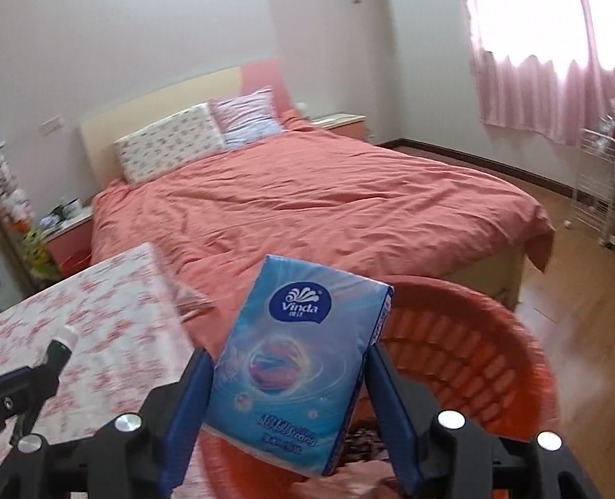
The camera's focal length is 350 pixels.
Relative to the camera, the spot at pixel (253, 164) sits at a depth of 1.83 meters.
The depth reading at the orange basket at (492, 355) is 0.28 meters.
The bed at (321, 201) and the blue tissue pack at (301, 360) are 1.13 meters apart.
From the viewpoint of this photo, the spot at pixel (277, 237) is 1.03 meters away.
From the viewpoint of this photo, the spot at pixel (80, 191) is 2.11 meters away.
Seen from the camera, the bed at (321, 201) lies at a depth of 1.22 meters.
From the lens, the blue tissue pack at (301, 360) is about 0.11 meters away.
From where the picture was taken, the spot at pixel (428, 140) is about 2.90 meters away.
